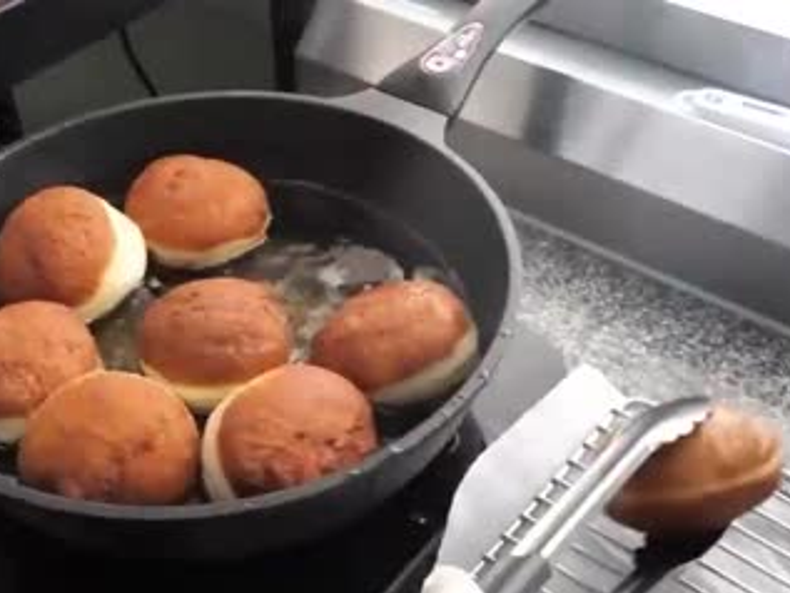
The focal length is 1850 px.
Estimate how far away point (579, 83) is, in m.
1.138
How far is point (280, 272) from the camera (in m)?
1.013
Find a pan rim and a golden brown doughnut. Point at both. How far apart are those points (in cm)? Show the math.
Pan rim: at (188, 509), depth ≈ 80.9 cm
Golden brown doughnut: at (113, 442), depth ≈ 84.6 cm
Difference across the image ≈ 4.6 cm
Depth difference = 84.6 - 80.9 = 3.7 cm
Distance = sqrt(difference across the image^2 + depth difference^2) = sqrt(4.6^2 + 3.7^2) = 5.9 cm
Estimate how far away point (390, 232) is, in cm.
104.7
